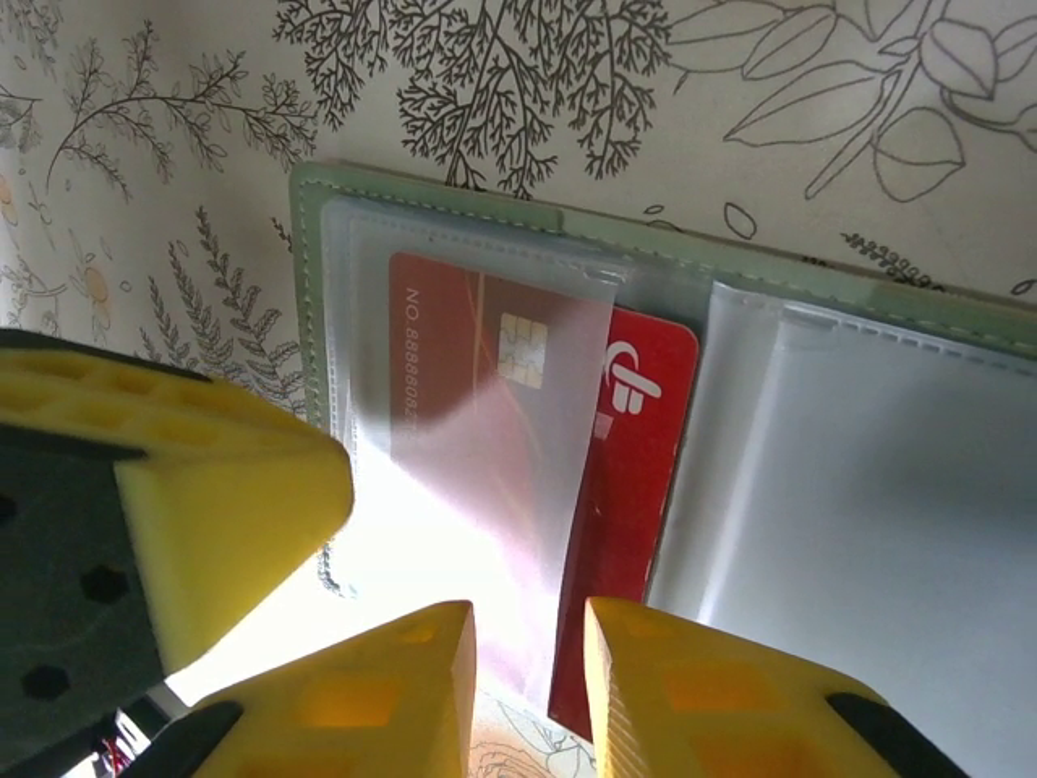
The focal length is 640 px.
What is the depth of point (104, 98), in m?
0.16
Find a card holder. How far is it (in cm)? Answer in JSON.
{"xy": [488, 211], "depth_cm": 10.5}
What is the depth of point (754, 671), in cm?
6.8
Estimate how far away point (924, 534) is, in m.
0.08
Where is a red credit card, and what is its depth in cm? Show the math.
Position in the image: (624, 487)
Endpoints: (574, 518), (660, 534)
Size in pixels = sqrt((660 - 574)^2 + (534 - 518)^2) = 87 px
Real size ≈ 1.5 cm
Distance from the camera = focal length * real size / size in pixels = 640 * 1.5 / 87 = 11.0 cm
